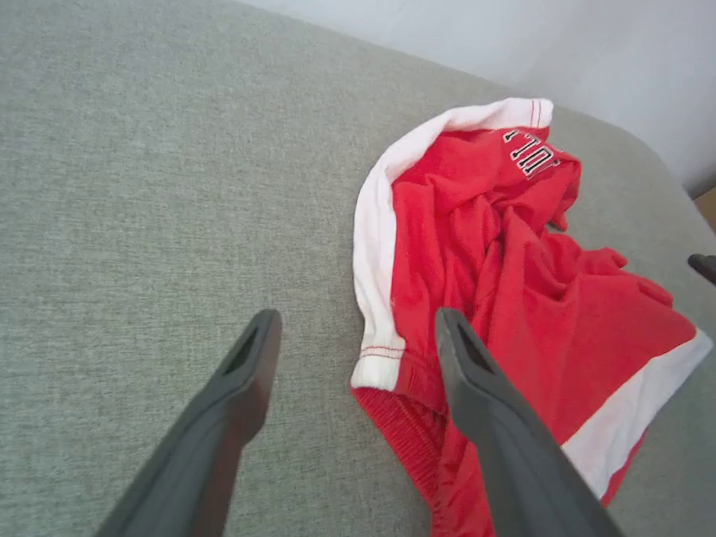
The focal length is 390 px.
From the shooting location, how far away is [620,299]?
23.7cm

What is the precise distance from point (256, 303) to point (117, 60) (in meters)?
0.170

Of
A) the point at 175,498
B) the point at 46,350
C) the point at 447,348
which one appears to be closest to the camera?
the point at 175,498

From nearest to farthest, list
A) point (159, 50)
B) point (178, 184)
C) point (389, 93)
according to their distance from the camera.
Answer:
point (178, 184) < point (159, 50) < point (389, 93)

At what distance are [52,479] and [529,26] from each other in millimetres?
648

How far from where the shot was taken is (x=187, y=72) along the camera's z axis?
241 mm

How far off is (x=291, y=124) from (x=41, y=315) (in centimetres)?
16.6

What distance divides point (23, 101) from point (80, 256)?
0.093 m

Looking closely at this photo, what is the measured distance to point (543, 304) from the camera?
0.692ft

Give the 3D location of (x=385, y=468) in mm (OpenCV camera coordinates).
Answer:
(13, 93, 182)

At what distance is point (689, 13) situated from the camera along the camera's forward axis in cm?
52.0

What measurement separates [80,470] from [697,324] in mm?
471

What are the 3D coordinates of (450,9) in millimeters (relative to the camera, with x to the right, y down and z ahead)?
(116, -327, 481)

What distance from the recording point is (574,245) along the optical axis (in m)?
0.254

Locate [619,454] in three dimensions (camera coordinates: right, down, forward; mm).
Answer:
(154, 110, 223)

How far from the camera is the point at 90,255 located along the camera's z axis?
165mm

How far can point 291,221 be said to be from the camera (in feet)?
0.695

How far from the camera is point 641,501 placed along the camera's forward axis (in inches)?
9.32

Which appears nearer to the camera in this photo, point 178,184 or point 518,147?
point 178,184

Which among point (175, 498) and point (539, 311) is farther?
point (539, 311)

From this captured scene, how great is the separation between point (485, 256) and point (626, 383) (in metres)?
0.129

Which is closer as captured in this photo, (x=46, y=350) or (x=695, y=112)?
(x=46, y=350)

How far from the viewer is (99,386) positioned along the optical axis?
0.148 meters
